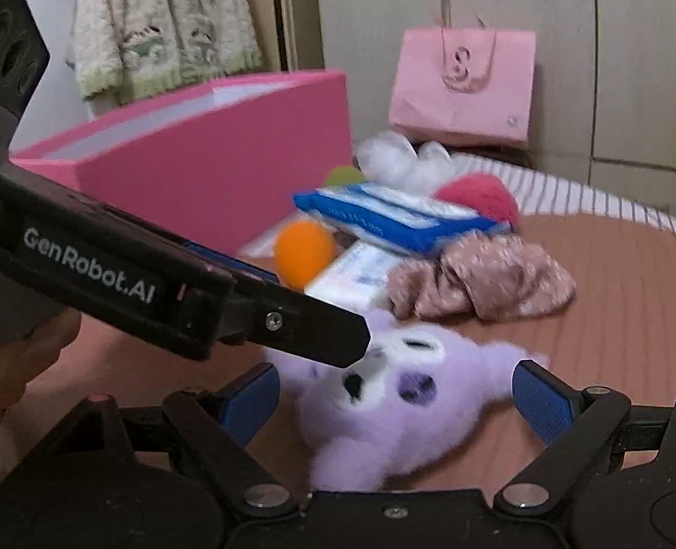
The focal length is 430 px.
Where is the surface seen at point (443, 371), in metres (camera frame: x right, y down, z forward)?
(0.039, 0.036, 0.158)

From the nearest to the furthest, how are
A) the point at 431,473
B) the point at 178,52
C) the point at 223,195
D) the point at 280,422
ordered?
1. the point at 431,473
2. the point at 280,422
3. the point at 223,195
4. the point at 178,52

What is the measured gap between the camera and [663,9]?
64.3cm

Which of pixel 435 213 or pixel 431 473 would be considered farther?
pixel 435 213

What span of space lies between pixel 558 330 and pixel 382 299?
0.097m

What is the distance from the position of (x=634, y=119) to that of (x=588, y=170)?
0.182m

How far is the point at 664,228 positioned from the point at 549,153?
748mm

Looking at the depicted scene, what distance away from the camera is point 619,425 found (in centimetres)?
7.1

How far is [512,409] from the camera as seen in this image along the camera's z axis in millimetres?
174

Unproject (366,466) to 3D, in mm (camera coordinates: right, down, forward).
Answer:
(8, 62, 133)

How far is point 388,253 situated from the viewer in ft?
0.865

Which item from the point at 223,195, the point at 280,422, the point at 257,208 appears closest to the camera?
the point at 280,422

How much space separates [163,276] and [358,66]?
111.5 cm

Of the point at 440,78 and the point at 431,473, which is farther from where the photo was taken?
the point at 440,78

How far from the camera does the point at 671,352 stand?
0.599ft

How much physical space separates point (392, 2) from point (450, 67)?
255 millimetres

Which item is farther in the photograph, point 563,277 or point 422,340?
point 563,277

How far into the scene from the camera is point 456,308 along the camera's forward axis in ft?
0.718

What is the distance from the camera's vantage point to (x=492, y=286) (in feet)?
0.673

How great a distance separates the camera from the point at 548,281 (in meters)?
0.214

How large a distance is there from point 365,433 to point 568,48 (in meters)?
1.013

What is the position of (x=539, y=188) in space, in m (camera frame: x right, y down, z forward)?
(0.190, -0.083, 0.382)

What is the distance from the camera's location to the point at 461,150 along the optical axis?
36.53 inches
